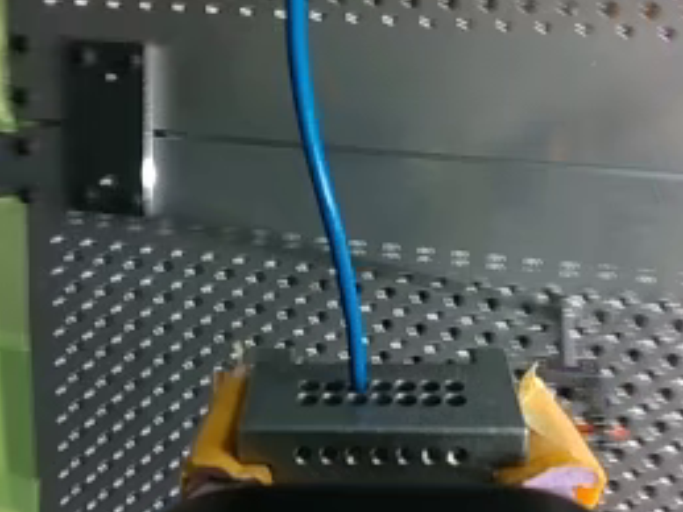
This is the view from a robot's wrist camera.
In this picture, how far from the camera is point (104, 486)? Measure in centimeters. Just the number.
53.5

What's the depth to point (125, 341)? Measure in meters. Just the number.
0.508

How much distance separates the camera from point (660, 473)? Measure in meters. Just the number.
0.441

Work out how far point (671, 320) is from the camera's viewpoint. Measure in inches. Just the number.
16.7

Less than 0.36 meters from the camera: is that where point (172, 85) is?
no

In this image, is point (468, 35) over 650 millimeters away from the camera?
no

